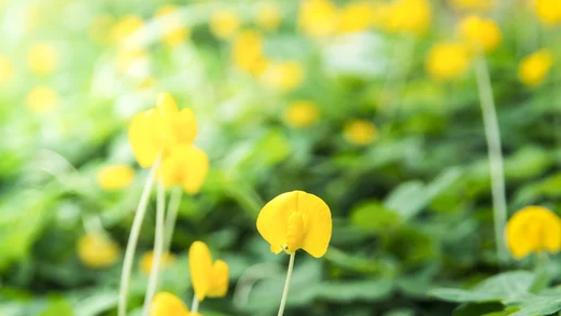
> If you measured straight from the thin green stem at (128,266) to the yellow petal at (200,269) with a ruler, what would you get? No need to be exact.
2 inches
